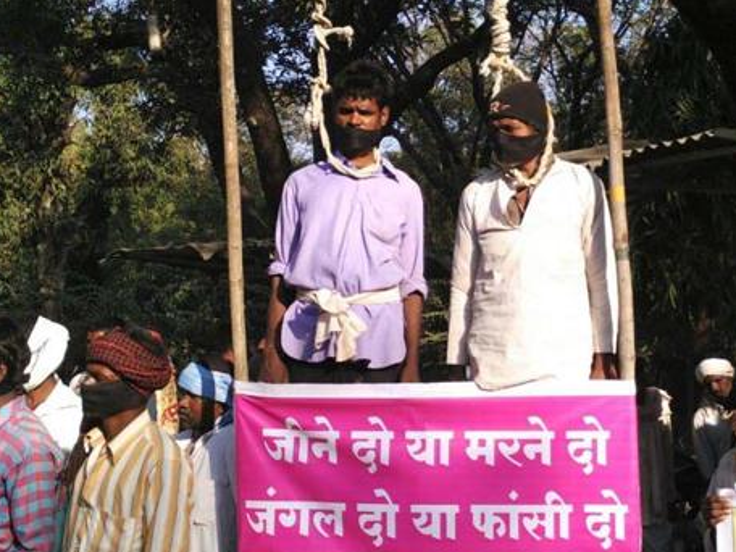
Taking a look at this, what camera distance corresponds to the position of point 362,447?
3.76m

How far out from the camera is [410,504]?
3.73m

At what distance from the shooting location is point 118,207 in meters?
22.8

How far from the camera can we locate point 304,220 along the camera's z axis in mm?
4128

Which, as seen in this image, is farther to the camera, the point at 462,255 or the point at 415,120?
the point at 415,120

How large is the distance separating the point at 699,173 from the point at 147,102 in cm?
1091

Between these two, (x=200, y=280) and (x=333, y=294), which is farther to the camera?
(x=200, y=280)

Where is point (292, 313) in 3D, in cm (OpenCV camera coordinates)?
(-25, 13, 411)

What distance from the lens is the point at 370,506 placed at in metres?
3.76

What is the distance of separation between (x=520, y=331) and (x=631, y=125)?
869cm

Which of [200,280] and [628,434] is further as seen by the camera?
[200,280]

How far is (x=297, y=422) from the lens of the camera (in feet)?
12.6

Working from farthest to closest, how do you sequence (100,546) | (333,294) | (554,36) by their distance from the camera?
1. (554,36)
2. (333,294)
3. (100,546)

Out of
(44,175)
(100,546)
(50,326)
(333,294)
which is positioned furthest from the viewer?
(44,175)

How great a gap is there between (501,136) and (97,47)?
11.1 metres

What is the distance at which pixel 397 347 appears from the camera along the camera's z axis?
408cm

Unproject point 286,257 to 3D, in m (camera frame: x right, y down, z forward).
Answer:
(-0.28, -0.06, 4.18)

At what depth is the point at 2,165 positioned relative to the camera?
2065 centimetres

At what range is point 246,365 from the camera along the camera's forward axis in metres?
4.03

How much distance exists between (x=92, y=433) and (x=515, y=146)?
61.0 inches

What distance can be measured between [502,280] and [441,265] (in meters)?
5.01

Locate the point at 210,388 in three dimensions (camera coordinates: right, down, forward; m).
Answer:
(-0.63, 0.45, 4.93)

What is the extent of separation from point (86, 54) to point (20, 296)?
775 centimetres
